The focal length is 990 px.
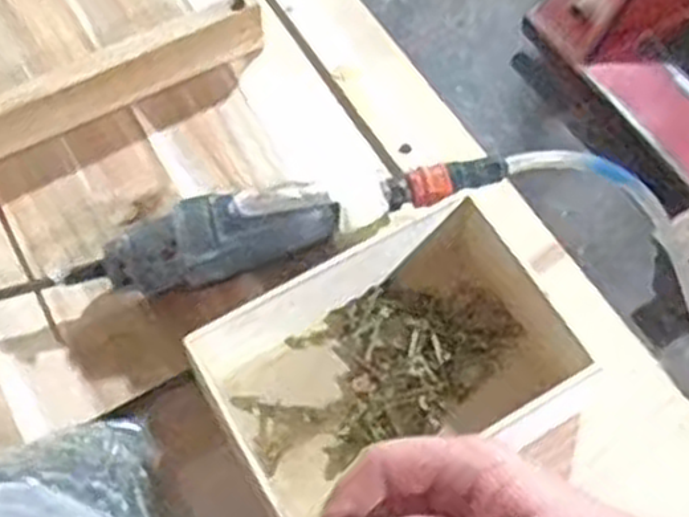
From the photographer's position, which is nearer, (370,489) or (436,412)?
(370,489)

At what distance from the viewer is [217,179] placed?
65.3 centimetres

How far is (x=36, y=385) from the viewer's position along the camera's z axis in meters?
0.588

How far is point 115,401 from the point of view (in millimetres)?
586

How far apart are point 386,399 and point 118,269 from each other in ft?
0.573

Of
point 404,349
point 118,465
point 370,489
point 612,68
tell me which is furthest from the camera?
point 612,68

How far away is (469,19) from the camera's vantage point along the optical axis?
1.849 metres

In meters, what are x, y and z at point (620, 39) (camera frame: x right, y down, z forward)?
(0.460, -0.365, 1.631)

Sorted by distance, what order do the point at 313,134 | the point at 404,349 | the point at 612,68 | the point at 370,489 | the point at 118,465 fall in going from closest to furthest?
the point at 370,489
the point at 118,465
the point at 404,349
the point at 313,134
the point at 612,68

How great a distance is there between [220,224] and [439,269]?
0.457 feet

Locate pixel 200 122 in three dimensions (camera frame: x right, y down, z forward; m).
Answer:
(-0.099, -0.093, 0.679)

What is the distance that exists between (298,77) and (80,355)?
24.4 centimetres

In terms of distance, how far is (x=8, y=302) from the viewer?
0.612m

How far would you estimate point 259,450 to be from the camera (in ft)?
1.913

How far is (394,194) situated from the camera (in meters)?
0.610

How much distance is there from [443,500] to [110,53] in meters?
0.417

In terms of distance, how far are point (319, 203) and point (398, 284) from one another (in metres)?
0.076

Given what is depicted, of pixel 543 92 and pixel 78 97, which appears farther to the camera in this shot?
pixel 543 92

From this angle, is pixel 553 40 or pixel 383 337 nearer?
pixel 383 337

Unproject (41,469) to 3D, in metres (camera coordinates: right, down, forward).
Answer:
(-0.151, 0.105, 0.503)

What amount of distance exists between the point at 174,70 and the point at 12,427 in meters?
0.258

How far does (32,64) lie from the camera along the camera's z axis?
0.707 meters

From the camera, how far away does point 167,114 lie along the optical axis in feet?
2.238
